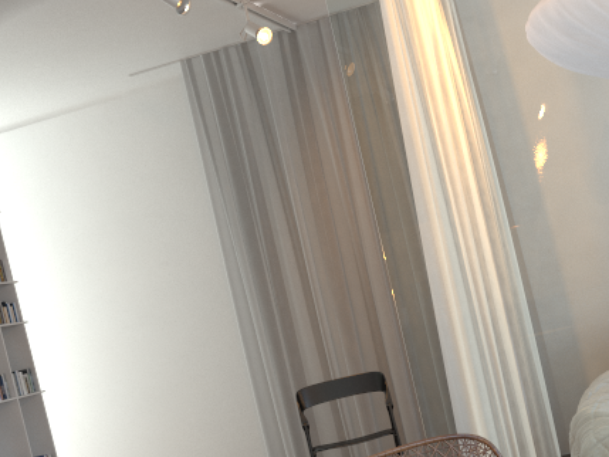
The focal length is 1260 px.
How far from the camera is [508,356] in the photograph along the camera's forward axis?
4.09 metres

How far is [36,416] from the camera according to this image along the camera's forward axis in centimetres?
578

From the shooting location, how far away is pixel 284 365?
7.43 metres

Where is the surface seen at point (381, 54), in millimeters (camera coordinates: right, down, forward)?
(255, -566, 4228)

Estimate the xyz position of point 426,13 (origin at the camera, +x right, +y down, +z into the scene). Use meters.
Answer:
(0.40, -0.69, 4.18)

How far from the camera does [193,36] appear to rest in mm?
7172

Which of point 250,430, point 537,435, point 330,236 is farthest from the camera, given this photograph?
point 250,430

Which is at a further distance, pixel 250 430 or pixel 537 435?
pixel 250 430

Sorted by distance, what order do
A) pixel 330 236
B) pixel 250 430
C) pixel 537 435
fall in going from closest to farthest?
pixel 537 435
pixel 330 236
pixel 250 430

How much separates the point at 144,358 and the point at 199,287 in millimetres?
606

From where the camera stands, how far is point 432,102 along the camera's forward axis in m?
4.17

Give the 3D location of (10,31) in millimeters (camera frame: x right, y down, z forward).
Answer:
(-1405, -929, 6295)

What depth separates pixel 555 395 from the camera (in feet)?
13.3

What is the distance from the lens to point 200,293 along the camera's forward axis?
7.99 m

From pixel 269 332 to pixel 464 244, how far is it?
3445 mm

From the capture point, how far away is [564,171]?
404cm

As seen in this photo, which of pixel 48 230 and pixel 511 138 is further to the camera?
pixel 48 230

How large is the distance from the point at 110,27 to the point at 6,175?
2146 mm

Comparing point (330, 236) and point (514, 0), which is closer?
point (514, 0)

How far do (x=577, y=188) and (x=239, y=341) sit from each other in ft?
13.7

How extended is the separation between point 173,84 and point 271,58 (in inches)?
32.9

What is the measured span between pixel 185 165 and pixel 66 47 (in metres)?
1.43

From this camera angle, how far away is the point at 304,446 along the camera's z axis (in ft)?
24.3
